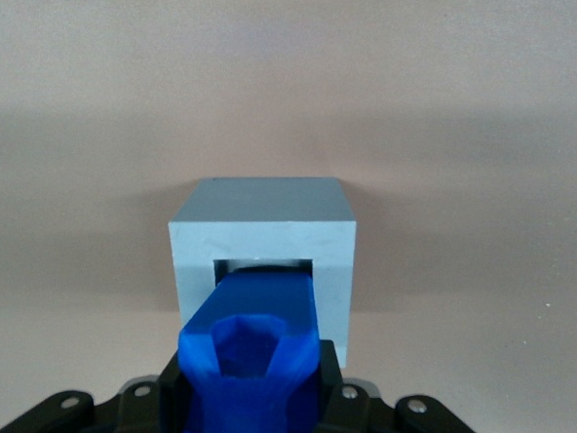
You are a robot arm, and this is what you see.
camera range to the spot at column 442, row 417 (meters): 0.095
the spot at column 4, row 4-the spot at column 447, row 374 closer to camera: spot at column 4, row 4
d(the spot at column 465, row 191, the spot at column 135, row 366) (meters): 0.288
